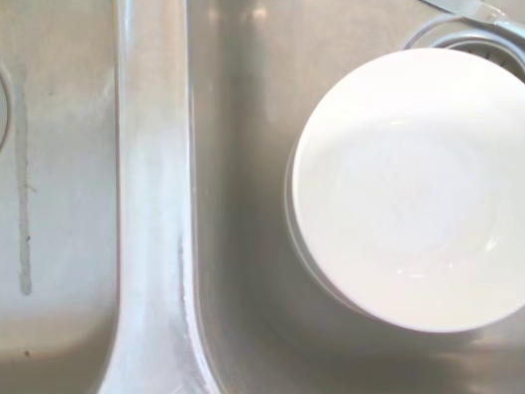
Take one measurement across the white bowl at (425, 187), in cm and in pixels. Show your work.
Physical size ≈ 15.1 cm
Edge pixels: (426, 49), (426, 332)
Apparent size = 332 - 49 = 283 px
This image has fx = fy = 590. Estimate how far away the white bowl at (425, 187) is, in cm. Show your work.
Depth = focal length × physical size / apparent size = 590 × 15.1 / 283 = 31.5 cm
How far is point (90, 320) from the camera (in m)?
0.41
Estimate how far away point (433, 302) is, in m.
0.32
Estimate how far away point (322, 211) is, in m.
0.33
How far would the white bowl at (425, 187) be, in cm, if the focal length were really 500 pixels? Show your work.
Depth = focal length × physical size / apparent size = 500 × 15.1 / 283 = 26.7 cm
